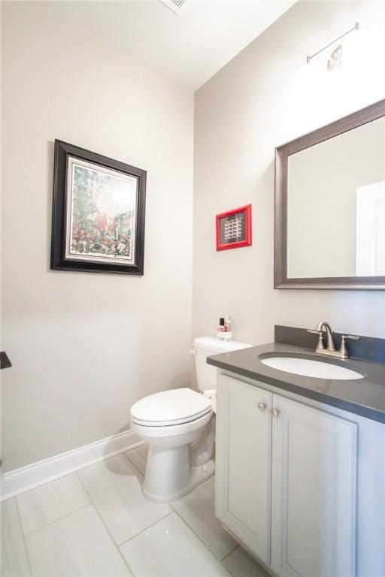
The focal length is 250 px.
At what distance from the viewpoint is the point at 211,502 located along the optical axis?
1279 mm

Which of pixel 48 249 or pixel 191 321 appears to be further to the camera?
pixel 191 321

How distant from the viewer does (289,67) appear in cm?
138

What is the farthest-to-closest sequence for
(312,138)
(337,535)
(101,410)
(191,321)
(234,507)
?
(191,321) → (101,410) → (312,138) → (234,507) → (337,535)

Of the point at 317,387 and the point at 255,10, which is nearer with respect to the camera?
the point at 317,387

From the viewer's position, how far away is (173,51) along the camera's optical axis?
5.52 feet

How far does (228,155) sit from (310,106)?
585 millimetres

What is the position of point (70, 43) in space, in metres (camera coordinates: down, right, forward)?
(-1.41, -0.70, 1.44)

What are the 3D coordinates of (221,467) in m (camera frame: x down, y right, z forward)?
(0.73, 0.12, 1.02)

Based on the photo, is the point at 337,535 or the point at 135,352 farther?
the point at 135,352

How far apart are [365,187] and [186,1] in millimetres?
1401

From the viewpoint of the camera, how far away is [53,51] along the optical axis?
4.55ft

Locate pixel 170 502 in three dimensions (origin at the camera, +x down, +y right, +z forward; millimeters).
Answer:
(1090, -113, 1272)

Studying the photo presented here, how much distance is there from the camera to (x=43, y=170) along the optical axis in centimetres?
136

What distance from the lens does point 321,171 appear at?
125 centimetres

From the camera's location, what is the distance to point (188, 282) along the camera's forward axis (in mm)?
2039

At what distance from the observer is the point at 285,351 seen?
120cm

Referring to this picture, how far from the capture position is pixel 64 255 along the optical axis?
4.64 ft

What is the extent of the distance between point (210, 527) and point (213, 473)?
337 mm

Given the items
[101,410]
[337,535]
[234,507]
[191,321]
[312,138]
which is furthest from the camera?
[191,321]

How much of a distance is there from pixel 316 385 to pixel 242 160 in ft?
4.77

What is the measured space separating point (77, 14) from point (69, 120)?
1.97 ft

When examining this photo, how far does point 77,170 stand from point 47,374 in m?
1.17
